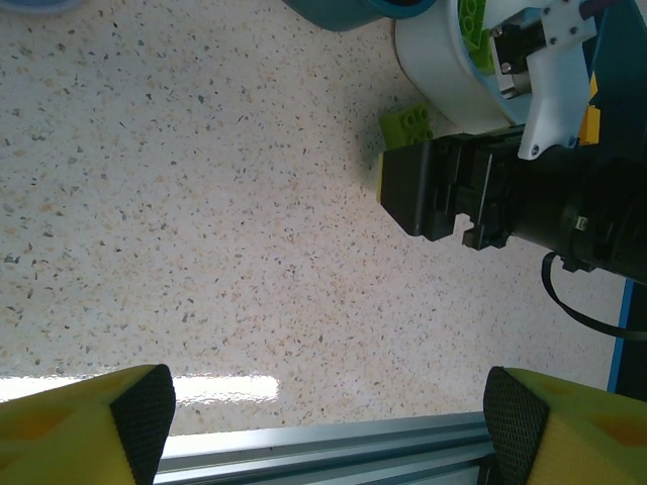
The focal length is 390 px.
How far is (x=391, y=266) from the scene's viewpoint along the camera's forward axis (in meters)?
0.319

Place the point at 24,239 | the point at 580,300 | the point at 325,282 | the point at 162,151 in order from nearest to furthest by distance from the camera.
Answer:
the point at 24,239
the point at 162,151
the point at 325,282
the point at 580,300

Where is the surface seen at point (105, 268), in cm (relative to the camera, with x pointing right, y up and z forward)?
(-11.1, -1.3, 19.9)

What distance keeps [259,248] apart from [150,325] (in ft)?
0.252

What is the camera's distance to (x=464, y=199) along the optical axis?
218 millimetres

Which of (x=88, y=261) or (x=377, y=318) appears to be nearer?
(x=88, y=261)

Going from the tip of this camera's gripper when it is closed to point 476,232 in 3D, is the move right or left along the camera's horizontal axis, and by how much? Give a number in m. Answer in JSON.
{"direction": "right", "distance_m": 0.084}

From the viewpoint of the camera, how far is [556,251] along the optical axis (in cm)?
20.7

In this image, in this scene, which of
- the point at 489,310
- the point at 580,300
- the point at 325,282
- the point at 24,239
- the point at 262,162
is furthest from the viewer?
the point at 580,300

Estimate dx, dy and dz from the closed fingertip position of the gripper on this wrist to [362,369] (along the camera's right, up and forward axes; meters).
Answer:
(0.029, -0.066, 0.216)

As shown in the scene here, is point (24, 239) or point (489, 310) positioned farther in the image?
point (489, 310)

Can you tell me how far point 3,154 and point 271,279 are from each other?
15.0cm

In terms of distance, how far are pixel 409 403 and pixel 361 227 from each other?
168mm

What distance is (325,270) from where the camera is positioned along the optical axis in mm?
280

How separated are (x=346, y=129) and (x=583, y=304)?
0.472m

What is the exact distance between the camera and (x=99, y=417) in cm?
6.5

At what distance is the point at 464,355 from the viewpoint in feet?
1.273

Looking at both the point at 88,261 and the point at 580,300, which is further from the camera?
the point at 580,300

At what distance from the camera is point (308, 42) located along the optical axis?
257 mm

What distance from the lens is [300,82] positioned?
25.6 centimetres

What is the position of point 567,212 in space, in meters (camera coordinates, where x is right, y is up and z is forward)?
(0.120, 0.014, 0.192)

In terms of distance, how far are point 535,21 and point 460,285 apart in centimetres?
23.8

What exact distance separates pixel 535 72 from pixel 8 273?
267mm

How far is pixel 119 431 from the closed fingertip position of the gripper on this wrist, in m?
0.044

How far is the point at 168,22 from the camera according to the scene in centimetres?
20.7

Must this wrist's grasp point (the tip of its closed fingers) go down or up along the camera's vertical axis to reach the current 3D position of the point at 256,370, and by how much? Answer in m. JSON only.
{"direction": "down", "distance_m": 0.049}

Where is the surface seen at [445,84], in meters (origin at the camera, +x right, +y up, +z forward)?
(0.084, 0.108, 0.269)
